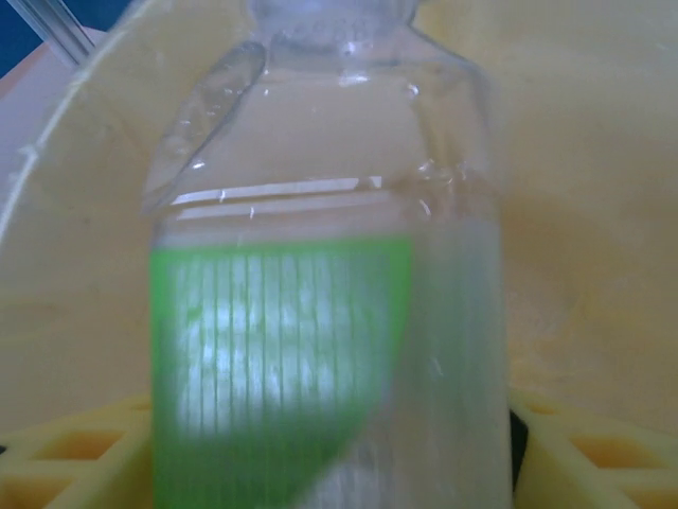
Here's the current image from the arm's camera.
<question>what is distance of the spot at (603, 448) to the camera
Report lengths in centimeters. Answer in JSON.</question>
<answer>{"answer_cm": 7.0}</answer>
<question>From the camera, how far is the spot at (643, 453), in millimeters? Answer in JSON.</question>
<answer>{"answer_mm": 64}</answer>
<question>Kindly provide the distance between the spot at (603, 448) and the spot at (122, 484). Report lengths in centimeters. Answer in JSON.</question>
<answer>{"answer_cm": 7.7}</answer>
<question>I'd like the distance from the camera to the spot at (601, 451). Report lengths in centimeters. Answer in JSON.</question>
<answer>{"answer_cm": 7.0}</answer>
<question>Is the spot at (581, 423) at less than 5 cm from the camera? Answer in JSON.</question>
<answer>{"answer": false}</answer>
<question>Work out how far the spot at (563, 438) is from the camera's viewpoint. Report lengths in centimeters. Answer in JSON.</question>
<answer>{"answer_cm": 6.7}</answer>
